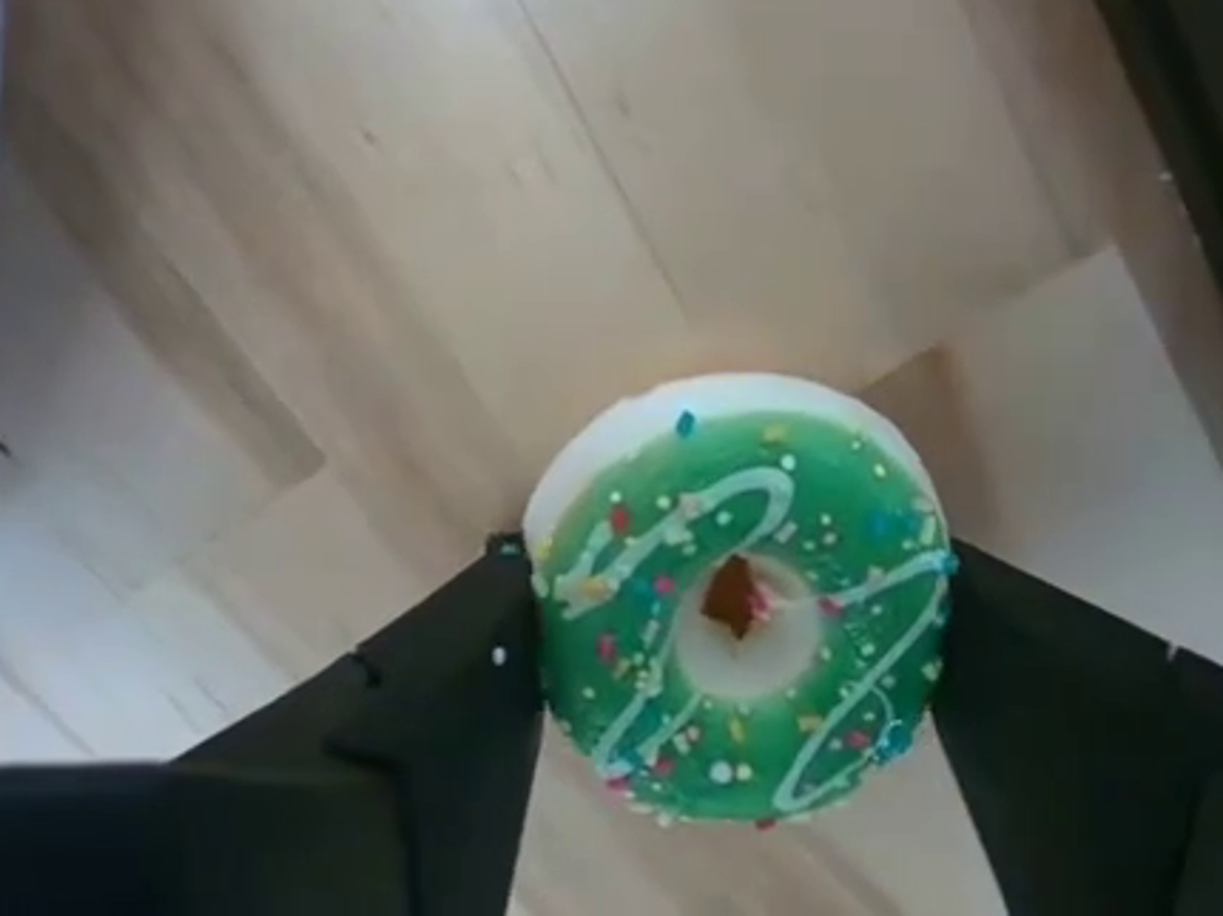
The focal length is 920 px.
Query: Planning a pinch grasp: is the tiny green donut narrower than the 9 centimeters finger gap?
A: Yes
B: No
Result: A: Yes
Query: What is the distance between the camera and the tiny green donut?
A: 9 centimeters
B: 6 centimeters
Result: A: 9 centimeters
